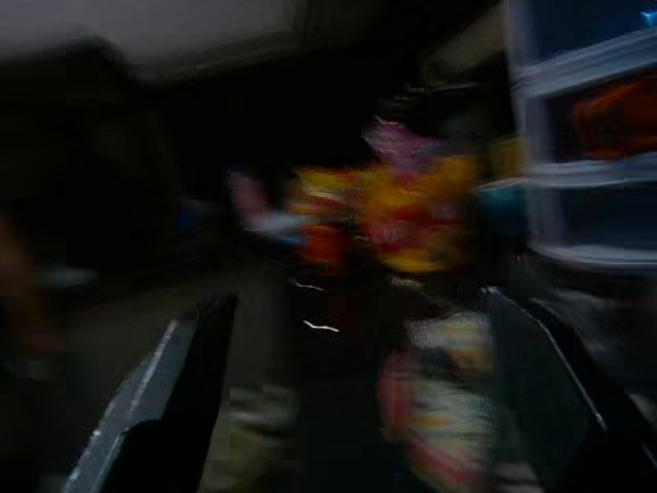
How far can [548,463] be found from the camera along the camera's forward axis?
7.7 centimetres

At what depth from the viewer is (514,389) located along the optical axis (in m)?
0.092

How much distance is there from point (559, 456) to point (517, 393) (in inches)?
0.71

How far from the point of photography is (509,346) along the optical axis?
0.095m

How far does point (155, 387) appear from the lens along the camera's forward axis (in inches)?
2.67

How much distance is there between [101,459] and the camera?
0.061 meters

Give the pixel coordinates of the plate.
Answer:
[431,411]

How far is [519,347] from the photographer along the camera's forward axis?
0.090 metres

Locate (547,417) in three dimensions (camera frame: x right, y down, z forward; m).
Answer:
(0.041, 0.034, 0.078)

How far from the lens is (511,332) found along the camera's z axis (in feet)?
0.310

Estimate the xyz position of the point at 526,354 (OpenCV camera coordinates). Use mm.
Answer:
(42, 24, 88)

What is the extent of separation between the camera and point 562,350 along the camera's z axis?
0.076m
